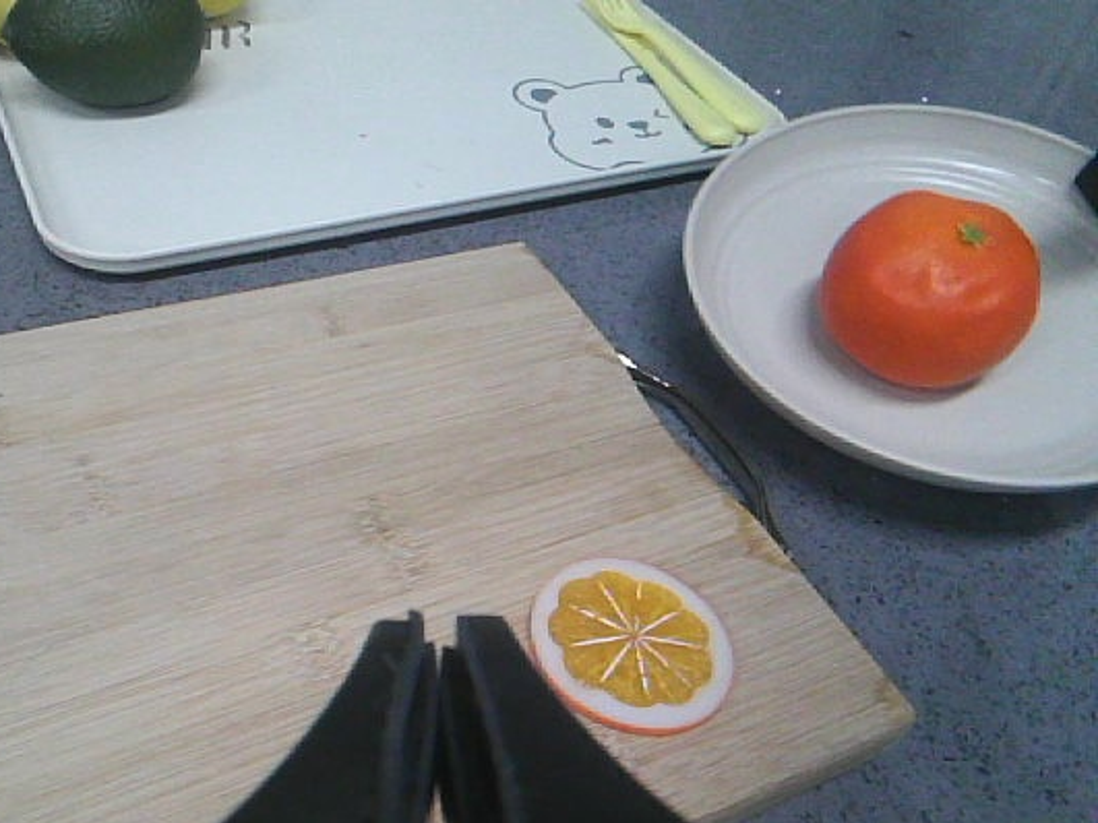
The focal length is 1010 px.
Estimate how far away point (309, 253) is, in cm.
43.2
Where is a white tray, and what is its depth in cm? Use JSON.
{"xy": [333, 118], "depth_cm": 50.4}
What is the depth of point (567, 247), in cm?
45.4
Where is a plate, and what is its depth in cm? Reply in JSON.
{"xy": [1012, 433], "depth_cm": 39.3}
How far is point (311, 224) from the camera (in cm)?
42.2
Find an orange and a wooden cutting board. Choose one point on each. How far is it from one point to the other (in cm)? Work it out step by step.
Orange: pixel (631, 646), depth ~ 29.0 cm
Wooden cutting board: pixel (89, 557), depth ~ 29.6 cm
Offset in the image plane ~ 15.9 cm
Depth offset = 29.6 - 29.0 = 0.6 cm
Straight-line distance = sqrt(offset in the image plane**2 + depth offset**2) = sqrt(15.9**2 + 0.6**2) = 15.9 cm
